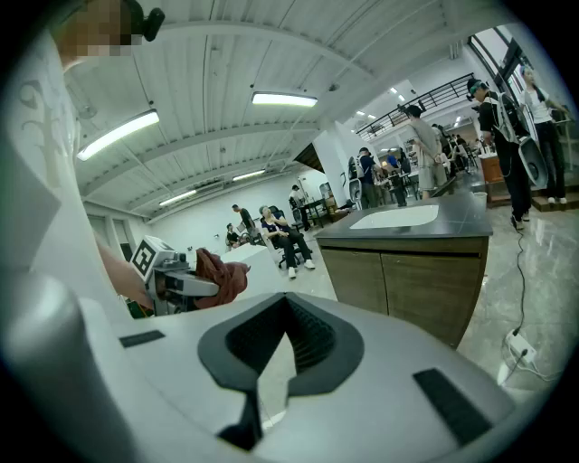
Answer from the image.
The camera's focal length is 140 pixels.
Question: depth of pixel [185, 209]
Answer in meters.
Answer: 4.094 m.

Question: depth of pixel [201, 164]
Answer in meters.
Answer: 3.150 m.

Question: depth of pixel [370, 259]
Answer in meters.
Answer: 0.572 m.

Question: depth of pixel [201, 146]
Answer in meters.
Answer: 2.477 m.

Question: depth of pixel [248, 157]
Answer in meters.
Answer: 4.038 m.

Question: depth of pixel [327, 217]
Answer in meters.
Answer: 4.206 m.

